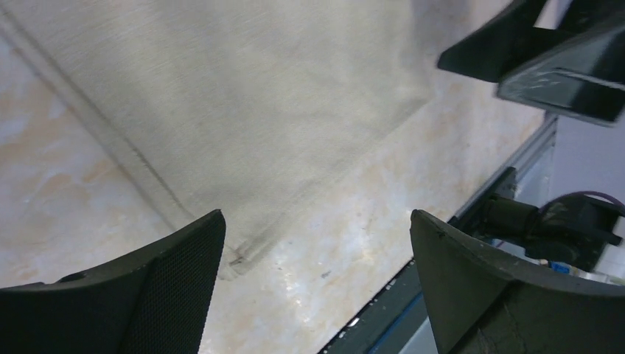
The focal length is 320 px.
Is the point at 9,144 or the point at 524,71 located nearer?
the point at 9,144

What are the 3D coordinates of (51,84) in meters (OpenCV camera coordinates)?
(-0.118, -0.041, 0.139)

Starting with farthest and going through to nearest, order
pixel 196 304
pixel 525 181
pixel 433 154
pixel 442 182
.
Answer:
pixel 525 181
pixel 442 182
pixel 433 154
pixel 196 304

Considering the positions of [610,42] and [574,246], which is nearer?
[610,42]

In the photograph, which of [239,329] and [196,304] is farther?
[239,329]

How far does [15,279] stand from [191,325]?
105 millimetres

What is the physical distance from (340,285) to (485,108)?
0.30 metres

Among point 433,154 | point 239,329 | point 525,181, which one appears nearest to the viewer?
point 239,329

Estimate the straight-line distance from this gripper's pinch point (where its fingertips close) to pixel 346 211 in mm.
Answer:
141

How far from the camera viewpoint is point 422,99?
0.32 m

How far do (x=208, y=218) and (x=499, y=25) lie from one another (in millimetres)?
272

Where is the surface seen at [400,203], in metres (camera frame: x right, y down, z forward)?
(0.089, 0.028, 0.343)

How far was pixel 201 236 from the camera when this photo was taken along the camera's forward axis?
0.387 ft

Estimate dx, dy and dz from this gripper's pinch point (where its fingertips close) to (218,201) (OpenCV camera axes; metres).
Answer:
(-0.064, -0.003, 0.055)

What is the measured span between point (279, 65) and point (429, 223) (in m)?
0.14

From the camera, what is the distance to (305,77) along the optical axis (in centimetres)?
22.5

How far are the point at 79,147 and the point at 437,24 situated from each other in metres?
0.31

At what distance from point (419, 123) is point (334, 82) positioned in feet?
0.42

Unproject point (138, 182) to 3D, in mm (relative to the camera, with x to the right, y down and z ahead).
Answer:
(-97, 3, 171)

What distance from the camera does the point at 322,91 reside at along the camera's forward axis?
23.8 centimetres

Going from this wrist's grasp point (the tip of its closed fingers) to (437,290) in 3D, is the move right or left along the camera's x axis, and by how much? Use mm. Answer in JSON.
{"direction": "right", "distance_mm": 44}

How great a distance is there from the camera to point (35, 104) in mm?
137

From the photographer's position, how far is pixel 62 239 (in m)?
0.15

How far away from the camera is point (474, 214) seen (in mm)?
459

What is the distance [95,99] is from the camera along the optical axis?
0.15 m

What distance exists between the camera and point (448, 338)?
0.10 metres

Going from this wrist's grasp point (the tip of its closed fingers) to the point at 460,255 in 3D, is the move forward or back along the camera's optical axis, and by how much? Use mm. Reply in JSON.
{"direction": "back", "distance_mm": 52}
